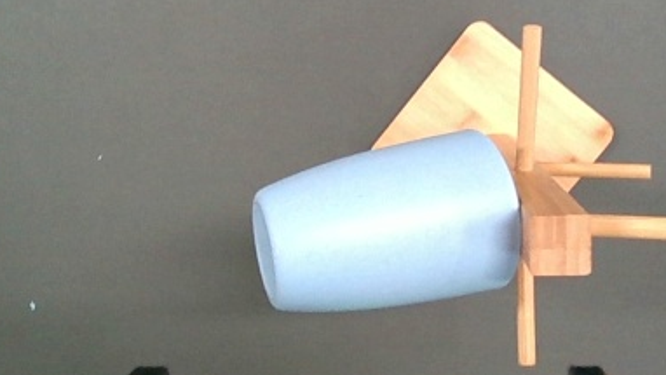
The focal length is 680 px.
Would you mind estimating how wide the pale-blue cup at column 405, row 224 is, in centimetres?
7.1 centimetres

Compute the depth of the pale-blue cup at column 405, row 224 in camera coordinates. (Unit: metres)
0.287 metres

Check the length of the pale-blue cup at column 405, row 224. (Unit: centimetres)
11.5 centimetres

